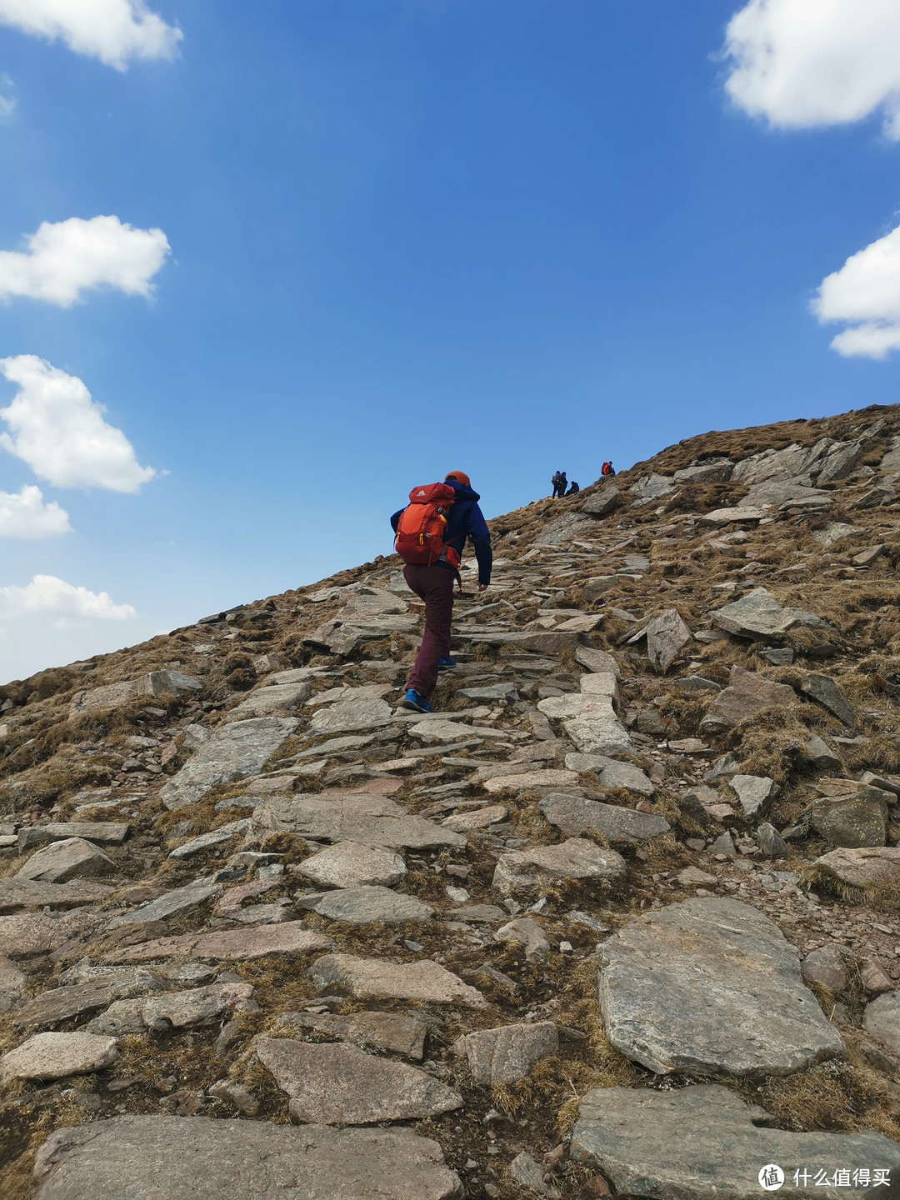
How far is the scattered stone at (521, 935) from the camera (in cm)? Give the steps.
Edges: (498, 929), (544, 958)
True size ≈ 37.2 cm
Size in the image = √((544 − 498)² + (958 − 929)²) = 54 px
Focal length ≈ 670 px
Depth = focal length × true size ÷ size in the image = 670 × 37.2 ÷ 54 = 461.6 cm
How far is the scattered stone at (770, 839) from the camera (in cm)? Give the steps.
Edges: (760, 824), (780, 858)
True size ≈ 35.0 cm
Size in the image = √((780 − 760)² + (858 − 824)²) = 39 px
Depth = focal length × true size ÷ size in the image = 670 × 35.0 ÷ 39 = 601.3 cm
